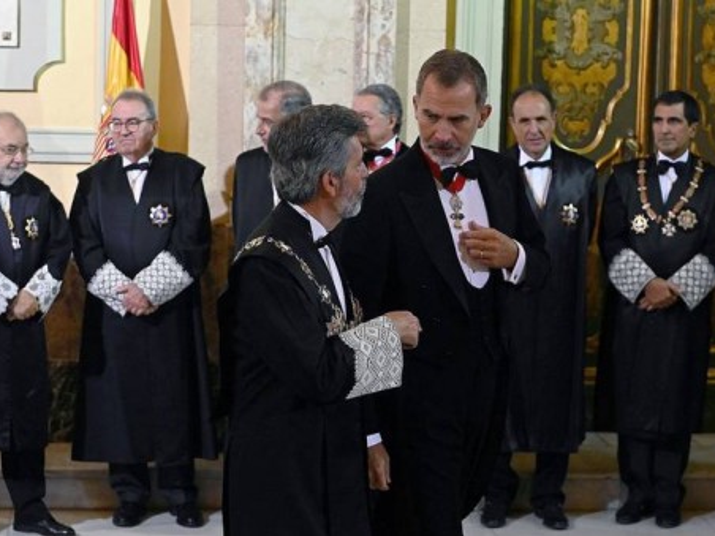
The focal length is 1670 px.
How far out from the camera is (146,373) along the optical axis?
7.23m

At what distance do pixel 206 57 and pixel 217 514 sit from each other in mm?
2194

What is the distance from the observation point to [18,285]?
689cm

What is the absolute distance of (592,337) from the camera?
859cm

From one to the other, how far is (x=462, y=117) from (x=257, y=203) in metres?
2.75

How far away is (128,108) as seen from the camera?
7091 mm

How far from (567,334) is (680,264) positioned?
0.59 m

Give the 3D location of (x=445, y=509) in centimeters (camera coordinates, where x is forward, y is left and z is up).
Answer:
(477, -25, -69)

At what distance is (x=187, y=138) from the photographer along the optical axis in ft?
26.9

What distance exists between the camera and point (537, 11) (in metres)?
8.42

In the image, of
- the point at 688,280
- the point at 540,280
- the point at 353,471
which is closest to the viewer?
the point at 353,471

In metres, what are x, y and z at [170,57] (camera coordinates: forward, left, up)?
(8.16, 0.91, 1.03)

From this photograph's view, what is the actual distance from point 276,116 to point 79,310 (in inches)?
60.1

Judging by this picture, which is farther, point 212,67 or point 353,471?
point 212,67

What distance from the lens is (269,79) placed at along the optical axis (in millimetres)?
7895

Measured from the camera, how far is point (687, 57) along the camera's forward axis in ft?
27.9

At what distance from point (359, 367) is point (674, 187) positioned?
353cm

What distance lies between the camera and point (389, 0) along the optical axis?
311 inches

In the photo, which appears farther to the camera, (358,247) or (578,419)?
(578,419)

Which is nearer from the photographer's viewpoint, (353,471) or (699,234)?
(353,471)

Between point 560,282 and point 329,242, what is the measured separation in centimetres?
322

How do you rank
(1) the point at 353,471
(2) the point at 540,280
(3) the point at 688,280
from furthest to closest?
1. (3) the point at 688,280
2. (2) the point at 540,280
3. (1) the point at 353,471

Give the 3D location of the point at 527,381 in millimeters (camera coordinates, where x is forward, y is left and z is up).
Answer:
(7317, -747, -501)
